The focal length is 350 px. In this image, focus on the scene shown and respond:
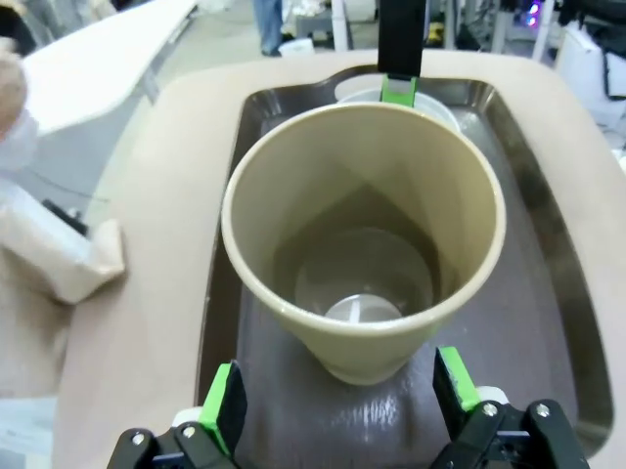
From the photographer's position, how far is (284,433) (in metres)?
0.210

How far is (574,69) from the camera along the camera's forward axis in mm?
1380

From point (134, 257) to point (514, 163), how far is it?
374mm

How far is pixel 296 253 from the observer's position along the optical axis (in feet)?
0.579

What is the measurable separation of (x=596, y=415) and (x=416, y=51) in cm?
28.1

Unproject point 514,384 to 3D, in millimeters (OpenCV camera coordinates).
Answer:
(140, 100, 205)

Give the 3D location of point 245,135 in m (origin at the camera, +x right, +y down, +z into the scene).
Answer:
(-0.069, -0.107, 0.345)

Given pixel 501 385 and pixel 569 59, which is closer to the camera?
pixel 501 385

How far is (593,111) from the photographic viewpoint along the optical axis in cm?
155.2

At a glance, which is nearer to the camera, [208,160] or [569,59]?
[208,160]

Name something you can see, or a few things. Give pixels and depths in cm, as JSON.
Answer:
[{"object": "cup", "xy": [363, 243], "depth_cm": 19.2}]

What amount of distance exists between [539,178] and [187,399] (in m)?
0.344

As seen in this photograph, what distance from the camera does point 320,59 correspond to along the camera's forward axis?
1.476 feet

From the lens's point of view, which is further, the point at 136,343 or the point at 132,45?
the point at 132,45

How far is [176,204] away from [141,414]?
19.9 centimetres

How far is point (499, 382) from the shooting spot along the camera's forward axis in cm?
20.8

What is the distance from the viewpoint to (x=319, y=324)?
0.276 feet

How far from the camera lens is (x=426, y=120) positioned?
11.8cm
